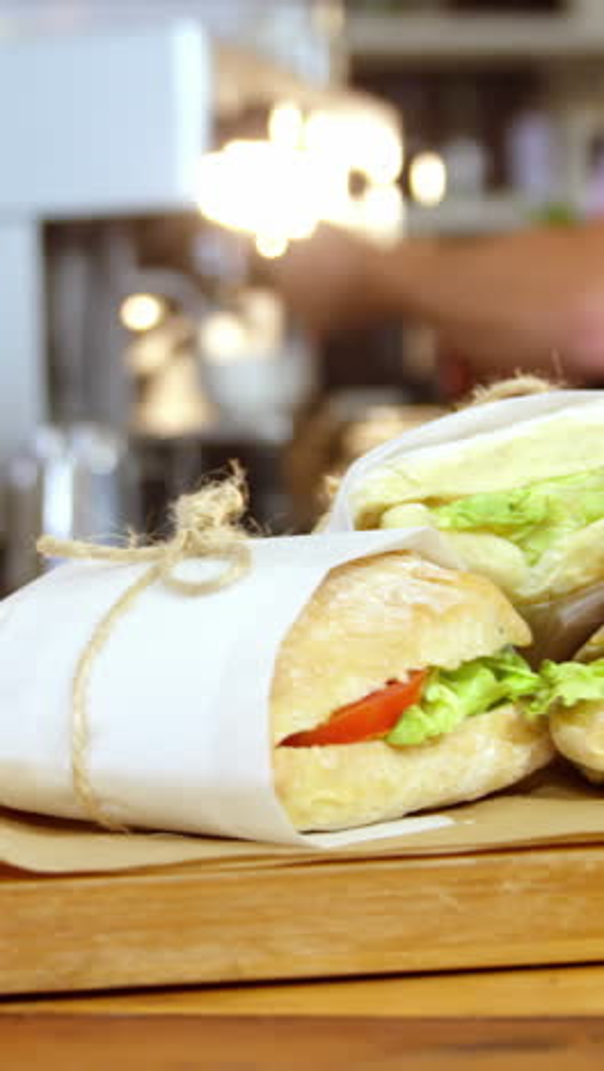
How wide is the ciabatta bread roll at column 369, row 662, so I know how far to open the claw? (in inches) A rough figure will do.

It's about 3 inches across.

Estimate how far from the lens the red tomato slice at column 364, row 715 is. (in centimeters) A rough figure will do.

It's about 71 centimeters away.

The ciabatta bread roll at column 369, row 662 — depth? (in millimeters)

Approximately 709 millimeters.

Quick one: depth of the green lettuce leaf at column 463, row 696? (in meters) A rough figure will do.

Maybe 0.73 meters.

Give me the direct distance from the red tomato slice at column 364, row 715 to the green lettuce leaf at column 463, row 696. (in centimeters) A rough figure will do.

It's about 4 centimeters.

